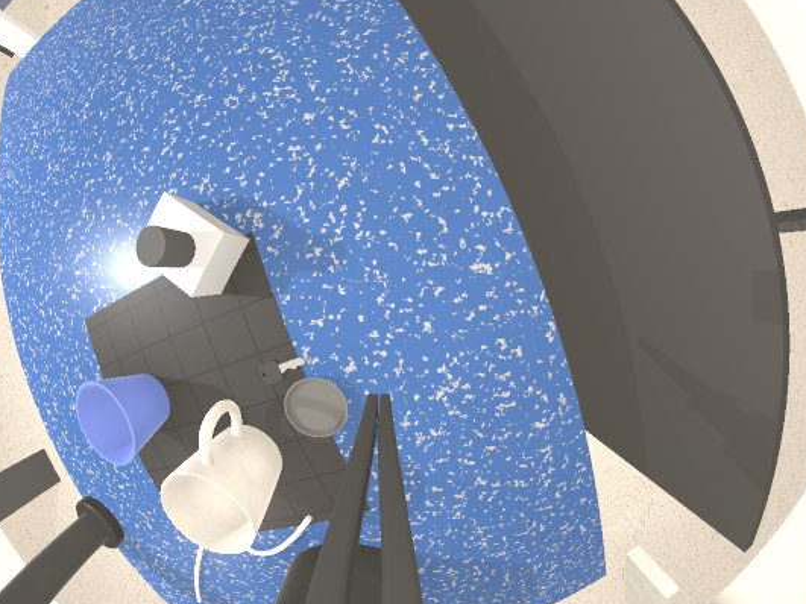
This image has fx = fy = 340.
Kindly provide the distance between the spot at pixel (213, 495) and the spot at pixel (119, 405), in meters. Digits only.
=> 0.14
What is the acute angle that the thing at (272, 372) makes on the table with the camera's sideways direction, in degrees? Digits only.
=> 20
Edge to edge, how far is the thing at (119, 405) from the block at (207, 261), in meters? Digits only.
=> 0.11
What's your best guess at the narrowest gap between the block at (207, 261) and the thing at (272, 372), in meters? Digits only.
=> 0.07
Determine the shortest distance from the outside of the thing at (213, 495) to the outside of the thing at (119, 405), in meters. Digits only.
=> 0.05
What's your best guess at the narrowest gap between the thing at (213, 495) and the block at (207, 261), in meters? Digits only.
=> 0.09
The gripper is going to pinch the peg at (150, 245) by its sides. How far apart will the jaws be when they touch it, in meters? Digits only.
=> 0.03
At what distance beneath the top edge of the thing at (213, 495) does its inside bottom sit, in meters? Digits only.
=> 0.10
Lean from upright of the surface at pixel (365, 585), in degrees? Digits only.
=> 3
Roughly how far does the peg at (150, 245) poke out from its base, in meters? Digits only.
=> 0.04
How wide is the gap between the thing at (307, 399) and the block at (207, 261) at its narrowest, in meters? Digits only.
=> 0.11
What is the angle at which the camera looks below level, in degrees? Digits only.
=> 85
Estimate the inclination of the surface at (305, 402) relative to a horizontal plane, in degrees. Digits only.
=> 0
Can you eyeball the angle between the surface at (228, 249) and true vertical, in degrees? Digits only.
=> 0
